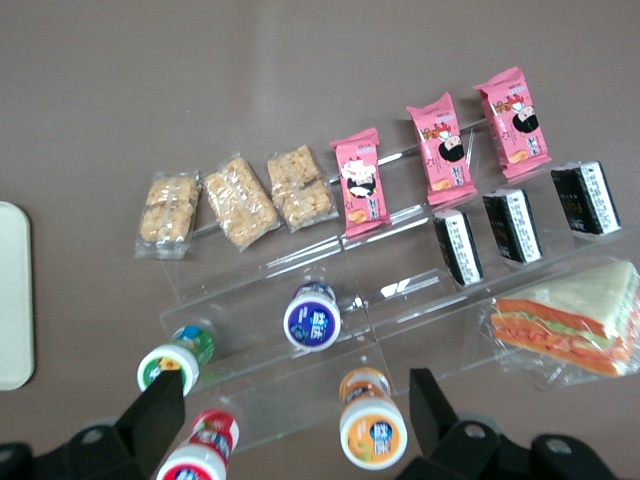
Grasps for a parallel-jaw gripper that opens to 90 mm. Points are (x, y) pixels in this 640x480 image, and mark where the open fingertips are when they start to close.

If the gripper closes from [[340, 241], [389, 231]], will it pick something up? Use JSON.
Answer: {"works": false, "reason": "off_balance"}

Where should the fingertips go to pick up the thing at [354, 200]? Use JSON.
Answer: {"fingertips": [[332, 189], [385, 180]]}

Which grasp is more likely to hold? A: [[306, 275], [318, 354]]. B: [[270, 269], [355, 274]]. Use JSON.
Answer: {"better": "A", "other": "misses"}

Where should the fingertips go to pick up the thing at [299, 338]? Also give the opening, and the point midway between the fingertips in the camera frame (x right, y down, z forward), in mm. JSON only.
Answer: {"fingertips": [[277, 310], [349, 322]], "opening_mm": 74, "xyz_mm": [-12, 77, 396]}

